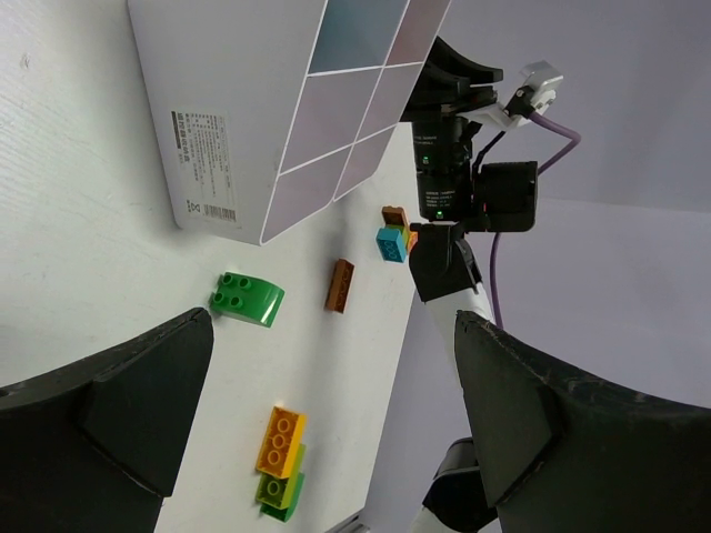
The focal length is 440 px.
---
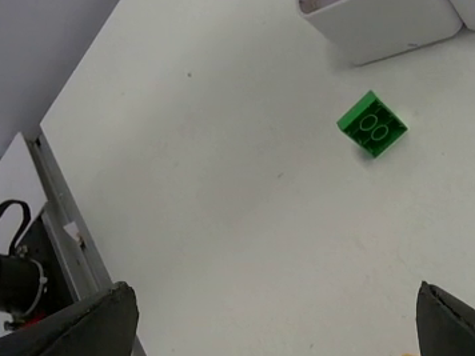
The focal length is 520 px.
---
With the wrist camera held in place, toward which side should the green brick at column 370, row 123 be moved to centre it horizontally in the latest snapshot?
left
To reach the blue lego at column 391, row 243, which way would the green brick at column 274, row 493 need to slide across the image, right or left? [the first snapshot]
right
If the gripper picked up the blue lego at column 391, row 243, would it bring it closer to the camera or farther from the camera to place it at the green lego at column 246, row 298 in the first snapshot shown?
closer
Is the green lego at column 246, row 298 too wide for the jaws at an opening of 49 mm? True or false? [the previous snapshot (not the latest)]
false
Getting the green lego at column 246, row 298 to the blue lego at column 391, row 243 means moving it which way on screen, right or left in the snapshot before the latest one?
right
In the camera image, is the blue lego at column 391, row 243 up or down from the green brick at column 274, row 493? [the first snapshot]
up
